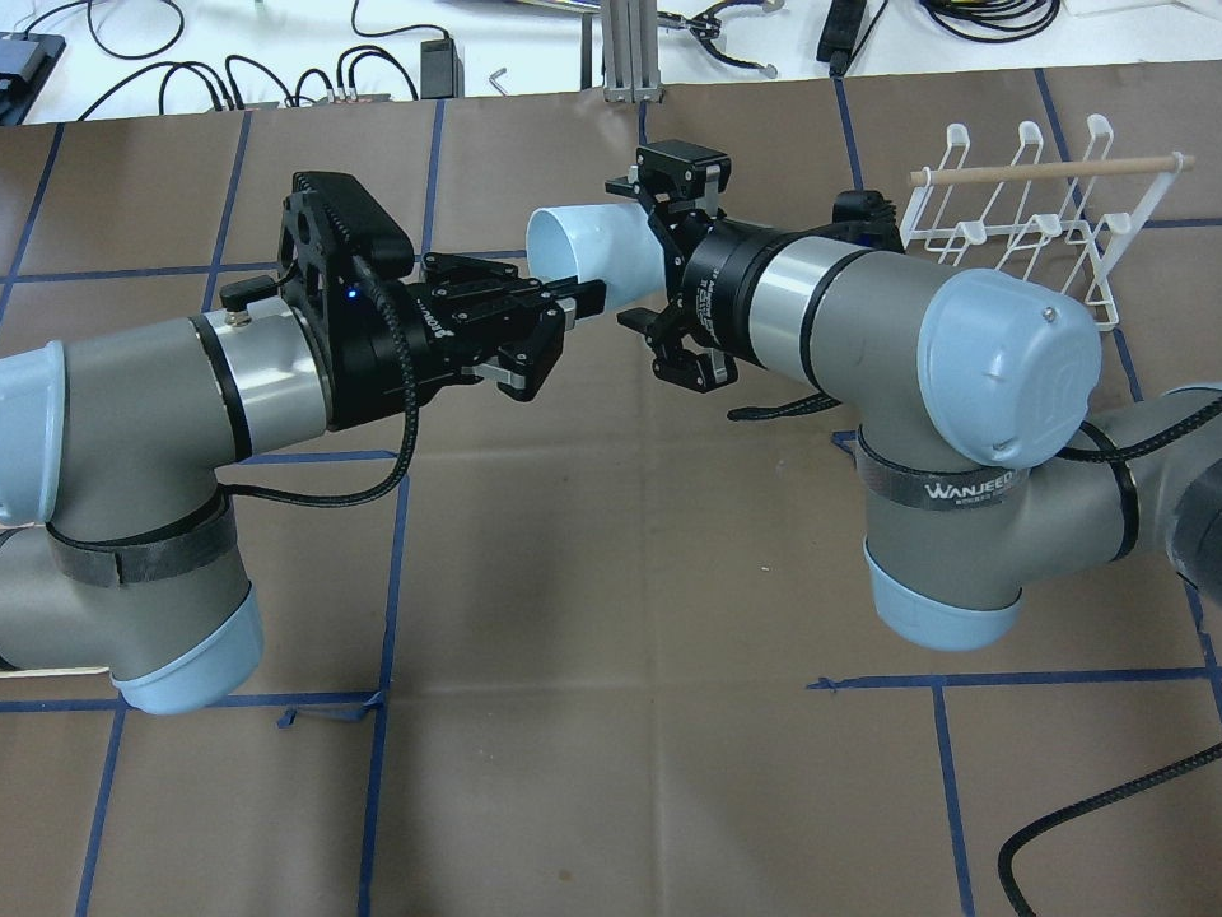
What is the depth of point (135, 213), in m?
1.045
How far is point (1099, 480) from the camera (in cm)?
42.3
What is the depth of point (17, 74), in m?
1.231
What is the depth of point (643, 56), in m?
1.004
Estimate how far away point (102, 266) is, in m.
1.021
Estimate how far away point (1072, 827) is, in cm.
72.7
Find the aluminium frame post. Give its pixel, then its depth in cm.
(629, 56), 100.6 cm
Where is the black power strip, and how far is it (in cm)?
(840, 26), 121.3 cm
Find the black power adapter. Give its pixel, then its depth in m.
(441, 70), 1.205 m
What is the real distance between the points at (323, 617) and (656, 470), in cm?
34.2
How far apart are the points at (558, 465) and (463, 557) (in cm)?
12.7
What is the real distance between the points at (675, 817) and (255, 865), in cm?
35.3
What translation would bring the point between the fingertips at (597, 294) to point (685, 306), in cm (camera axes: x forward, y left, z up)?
-6.0, -5.2, -1.8
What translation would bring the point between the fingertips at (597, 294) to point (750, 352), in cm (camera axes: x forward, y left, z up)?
-9.3, -8.4, -4.7
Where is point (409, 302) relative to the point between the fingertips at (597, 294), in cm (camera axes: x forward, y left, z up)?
-9.5, 9.5, -2.1
